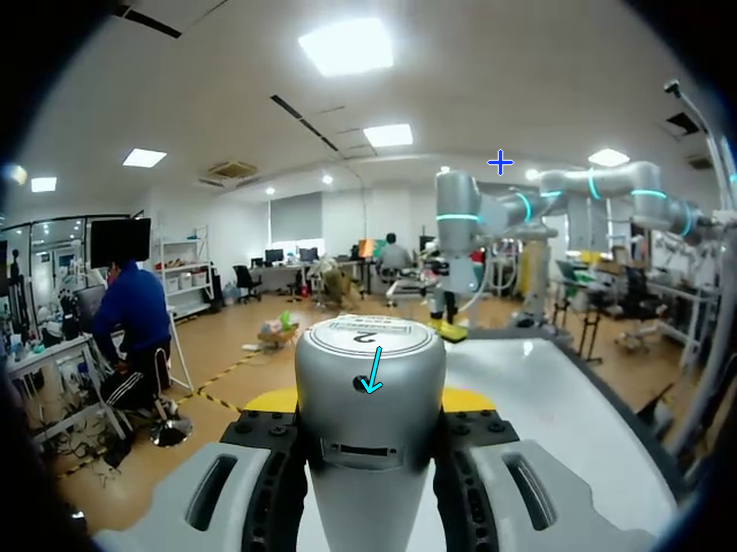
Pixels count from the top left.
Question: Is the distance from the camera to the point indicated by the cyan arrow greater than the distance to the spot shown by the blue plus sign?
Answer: no

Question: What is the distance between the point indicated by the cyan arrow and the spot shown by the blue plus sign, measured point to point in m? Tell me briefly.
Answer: Looks like 4.62 m.

